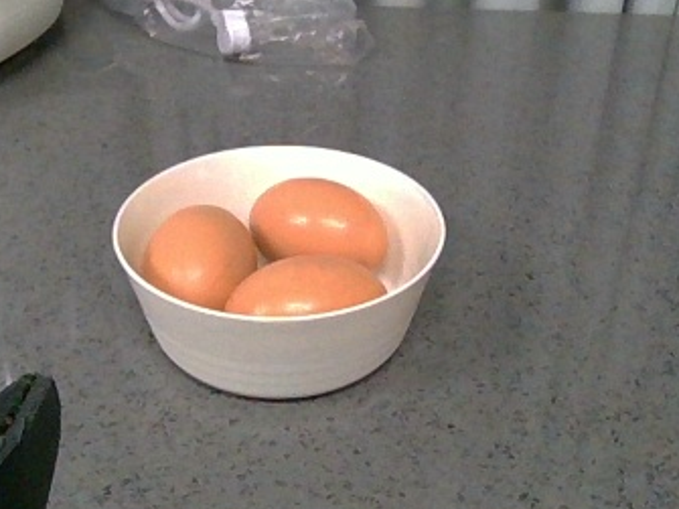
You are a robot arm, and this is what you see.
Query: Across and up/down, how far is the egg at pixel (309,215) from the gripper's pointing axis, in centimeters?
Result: left 0.8, down 8.4
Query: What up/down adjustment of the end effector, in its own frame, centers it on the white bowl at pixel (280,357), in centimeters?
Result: down 9.6
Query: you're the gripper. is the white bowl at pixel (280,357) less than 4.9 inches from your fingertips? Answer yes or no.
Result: No
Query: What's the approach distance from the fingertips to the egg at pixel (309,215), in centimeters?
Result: 19.4
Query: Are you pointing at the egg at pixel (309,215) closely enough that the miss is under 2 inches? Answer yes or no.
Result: No
